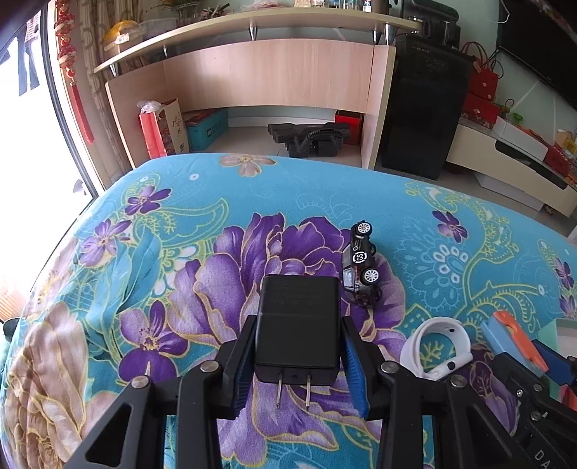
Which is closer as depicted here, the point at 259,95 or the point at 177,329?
the point at 177,329

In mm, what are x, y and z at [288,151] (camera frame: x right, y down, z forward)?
(-1, -415, 1146)

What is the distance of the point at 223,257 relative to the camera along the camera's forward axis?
20.4 cm

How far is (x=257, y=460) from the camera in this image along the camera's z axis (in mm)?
95

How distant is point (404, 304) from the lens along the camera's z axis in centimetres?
17.1

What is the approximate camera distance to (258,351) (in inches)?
3.59

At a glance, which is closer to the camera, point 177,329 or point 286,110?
point 177,329

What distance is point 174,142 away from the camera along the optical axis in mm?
1091

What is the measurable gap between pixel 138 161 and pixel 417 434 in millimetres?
1453

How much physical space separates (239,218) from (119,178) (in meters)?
1.343

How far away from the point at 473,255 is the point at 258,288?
220mm

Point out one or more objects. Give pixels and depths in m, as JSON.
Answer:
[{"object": "black toy car", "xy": [360, 265], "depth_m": 0.167}, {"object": "black plug-in charger", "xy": [298, 315], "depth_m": 0.103}, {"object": "wooden desk", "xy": [277, 74], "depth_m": 1.056}, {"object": "blue cloth", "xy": [331, 195], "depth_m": 0.260}]

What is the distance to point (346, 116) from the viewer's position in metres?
1.173

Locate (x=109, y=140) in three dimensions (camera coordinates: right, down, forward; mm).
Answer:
(-979, -548, 965)

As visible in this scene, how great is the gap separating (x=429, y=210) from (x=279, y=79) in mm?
1176

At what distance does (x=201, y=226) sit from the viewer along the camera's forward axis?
0.233 metres

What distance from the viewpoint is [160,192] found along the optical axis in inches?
10.86

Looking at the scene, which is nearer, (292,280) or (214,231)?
(292,280)
